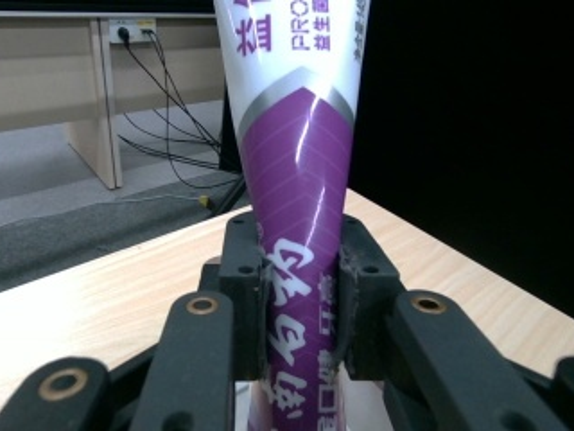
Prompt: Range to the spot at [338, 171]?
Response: 8.3 cm.

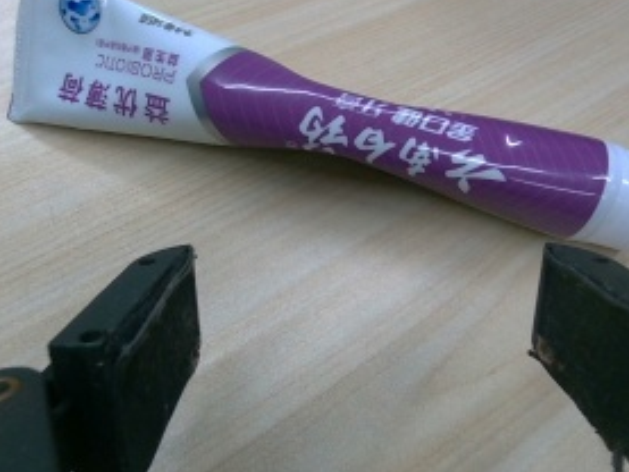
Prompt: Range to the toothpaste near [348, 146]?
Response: 13.1 cm.

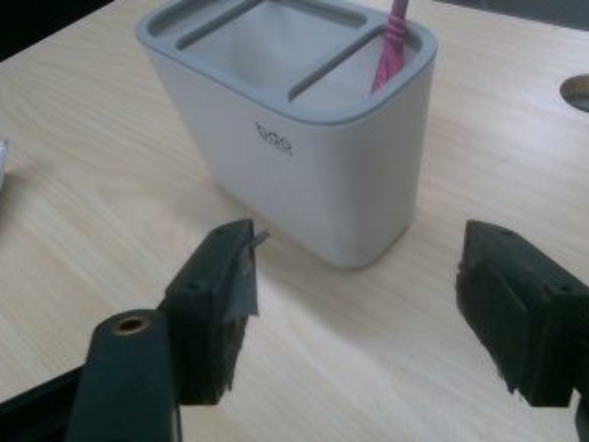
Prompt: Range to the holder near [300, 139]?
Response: 15.3 cm.

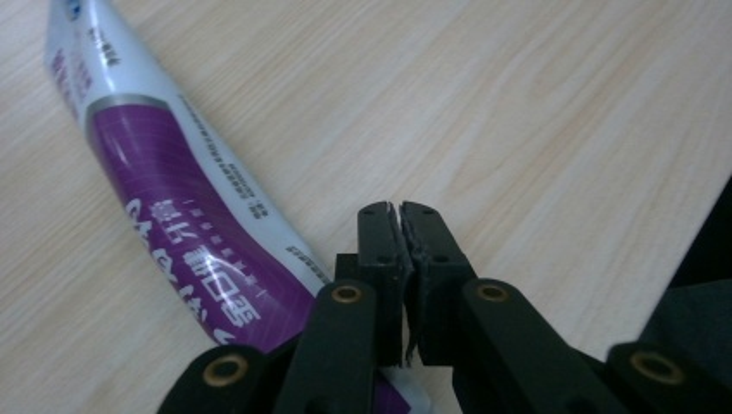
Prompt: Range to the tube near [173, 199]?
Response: 10.2 cm.

